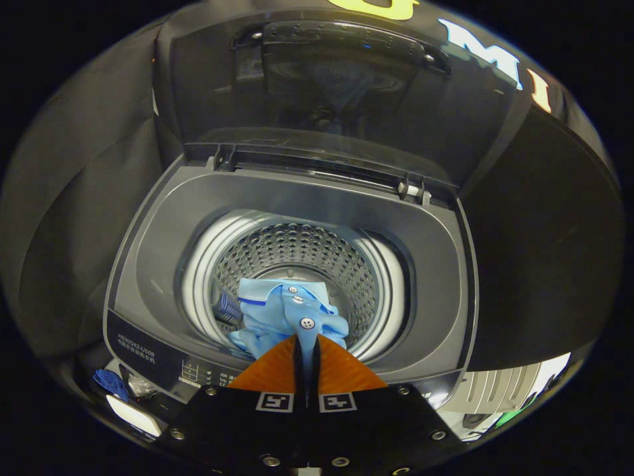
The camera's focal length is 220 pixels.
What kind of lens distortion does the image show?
Curved fisheye distortion
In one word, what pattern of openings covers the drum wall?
Holes
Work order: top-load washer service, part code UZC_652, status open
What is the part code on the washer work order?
UZC_652
Tell me the distance between the camera and the grey top deck at column 162, row 264. [centimeters] Digits only.
18.6
Is the point at column 172, row 144 located more distant from the camera compared to the point at column 160, row 277? Return a boolean.
True
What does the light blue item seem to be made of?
Soft fabric
